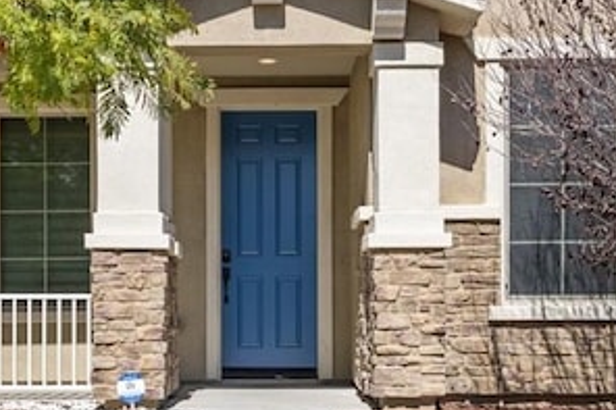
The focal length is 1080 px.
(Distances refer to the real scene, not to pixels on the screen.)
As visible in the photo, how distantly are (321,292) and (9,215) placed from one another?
3.19m

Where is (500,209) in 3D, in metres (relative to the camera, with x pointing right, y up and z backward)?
(1.58, -0.03, -8.99)

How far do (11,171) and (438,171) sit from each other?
14.4ft

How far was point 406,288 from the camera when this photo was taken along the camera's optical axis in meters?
8.54

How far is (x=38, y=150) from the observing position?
10.6 metres

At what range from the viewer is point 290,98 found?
35.0 feet

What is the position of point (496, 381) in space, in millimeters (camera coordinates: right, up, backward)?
(1543, -1455, -8980)

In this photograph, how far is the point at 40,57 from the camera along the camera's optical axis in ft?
11.9

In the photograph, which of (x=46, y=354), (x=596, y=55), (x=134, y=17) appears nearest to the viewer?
(x=134, y=17)

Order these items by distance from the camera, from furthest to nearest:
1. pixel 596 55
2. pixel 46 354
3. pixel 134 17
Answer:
pixel 46 354 → pixel 596 55 → pixel 134 17

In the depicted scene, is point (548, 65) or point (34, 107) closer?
point (34, 107)

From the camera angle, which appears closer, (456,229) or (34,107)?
(34,107)

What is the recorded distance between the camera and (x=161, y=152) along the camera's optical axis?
8.75 meters

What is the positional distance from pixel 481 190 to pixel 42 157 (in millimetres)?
4372

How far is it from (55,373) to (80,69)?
695 centimetres

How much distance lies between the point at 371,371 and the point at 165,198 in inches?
88.2

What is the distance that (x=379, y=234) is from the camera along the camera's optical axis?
8.58 metres

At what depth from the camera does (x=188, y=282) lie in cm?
1058

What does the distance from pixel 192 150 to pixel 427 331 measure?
333 cm

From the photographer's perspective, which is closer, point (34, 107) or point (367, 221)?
point (34, 107)

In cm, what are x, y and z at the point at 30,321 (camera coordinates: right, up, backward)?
(-248, -104, -947)

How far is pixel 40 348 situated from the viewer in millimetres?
10326

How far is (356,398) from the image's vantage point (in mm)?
9475
